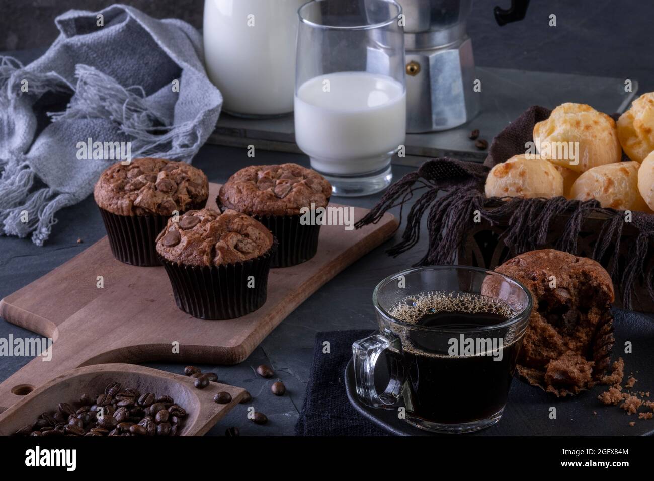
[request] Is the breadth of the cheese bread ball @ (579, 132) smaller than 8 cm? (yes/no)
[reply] Yes
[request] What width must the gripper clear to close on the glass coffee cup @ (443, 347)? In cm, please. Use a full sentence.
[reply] The width of the glass coffee cup @ (443, 347) is 9.1 cm.
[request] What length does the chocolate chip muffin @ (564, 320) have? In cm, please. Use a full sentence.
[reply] The overall length of the chocolate chip muffin @ (564, 320) works out to 8.0 cm.
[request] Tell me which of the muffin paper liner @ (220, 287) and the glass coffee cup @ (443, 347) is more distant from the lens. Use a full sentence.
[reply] In this photo, of the muffin paper liner @ (220, 287) and the glass coffee cup @ (443, 347), the more distant one is the muffin paper liner.
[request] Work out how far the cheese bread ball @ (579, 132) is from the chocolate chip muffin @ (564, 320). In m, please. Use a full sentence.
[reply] The actual distance between the cheese bread ball @ (579, 132) and the chocolate chip muffin @ (564, 320) is close to 0.140 m.
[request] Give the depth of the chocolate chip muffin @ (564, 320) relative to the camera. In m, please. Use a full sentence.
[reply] The z-distance from the camera to the chocolate chip muffin @ (564, 320) is 0.721 m.
